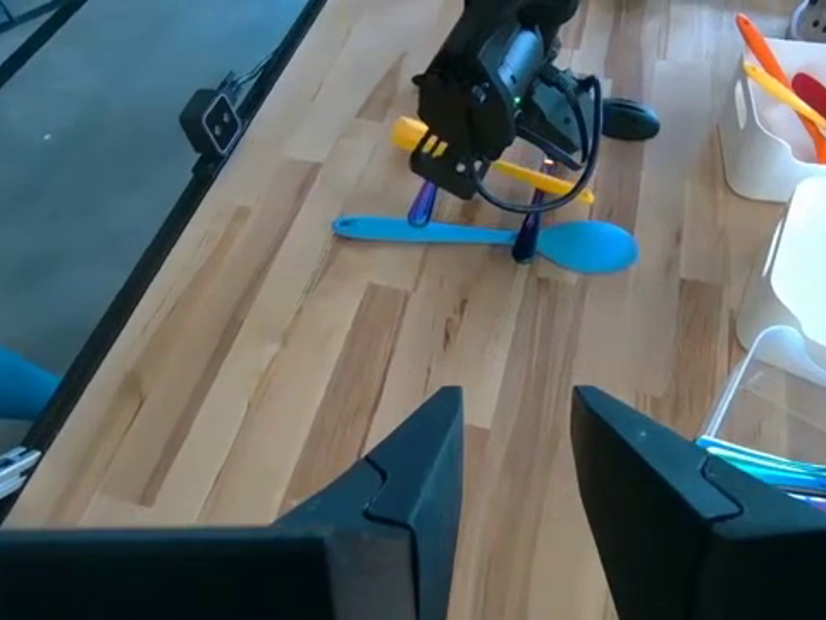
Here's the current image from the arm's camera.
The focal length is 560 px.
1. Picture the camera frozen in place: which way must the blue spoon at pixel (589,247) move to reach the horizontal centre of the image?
left
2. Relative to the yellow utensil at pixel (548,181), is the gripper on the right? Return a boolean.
false
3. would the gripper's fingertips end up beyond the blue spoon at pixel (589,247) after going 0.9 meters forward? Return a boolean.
true
